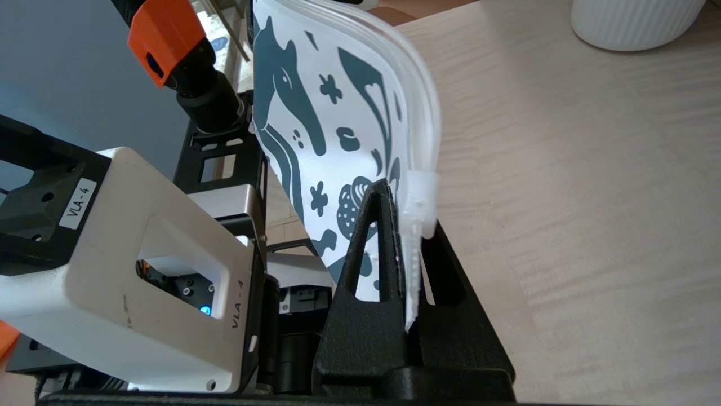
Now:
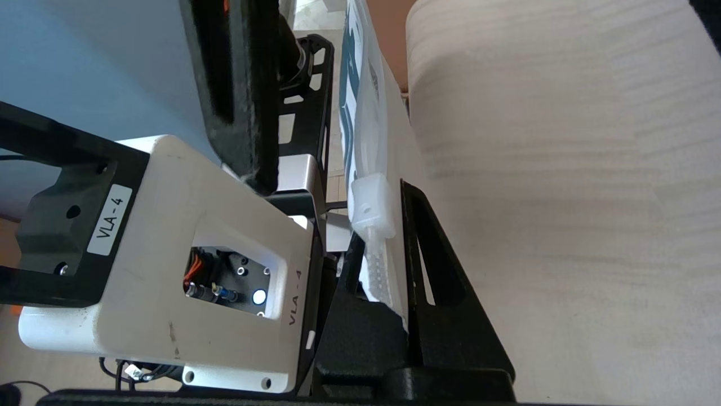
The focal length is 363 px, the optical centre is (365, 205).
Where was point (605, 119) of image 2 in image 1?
[445, 120]
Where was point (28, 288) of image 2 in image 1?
[11, 248]
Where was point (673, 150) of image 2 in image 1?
[483, 134]
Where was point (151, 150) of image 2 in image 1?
[112, 156]
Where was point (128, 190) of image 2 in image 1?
[93, 183]
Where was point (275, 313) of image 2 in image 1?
[218, 314]
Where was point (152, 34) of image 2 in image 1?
[99, 96]
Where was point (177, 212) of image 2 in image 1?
[132, 207]
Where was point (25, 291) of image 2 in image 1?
[8, 249]
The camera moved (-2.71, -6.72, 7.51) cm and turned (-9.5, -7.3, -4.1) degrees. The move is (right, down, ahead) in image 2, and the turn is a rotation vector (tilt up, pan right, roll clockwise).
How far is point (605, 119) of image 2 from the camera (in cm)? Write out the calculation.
In image 1: (445, 120)
Lens distortion: small
Corrected for the turn = (445, 120) rotated by (9.5, 7.3, 4.1) degrees = (510, 57)
Parallax in x = 510 - 605 = -95 px
Pixels from centre = 510 - 365 = 145 px
Depth = (focal length · move right - pixels from centre · move ahead) / parallax = (363 · (-2.71) - 145 · 7.51) / (-95) = (-983.73 - 1088.95) / (-95) = -2072.68 / (-95) = 21.8 cm
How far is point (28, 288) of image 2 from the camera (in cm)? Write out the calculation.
In image 1: (11, 248)
Lens distortion: small
Corrected for the turn = (11, 248) rotated by (9.5, 7.3, 4.1) degrees = (92, 165)
Parallax in y = 165 - 288 = -123 px
Pixels from centre = 165 - 205 = -40 px
Depth = (focal length · move down - pixels from centre · move ahead) / parallax = (363 · (-6.72) - (-40) · 7.51) / (-123) = (-2439.36 - (-300.4)) / (-123) = -2138.96 / (-123) = 17.4 cm
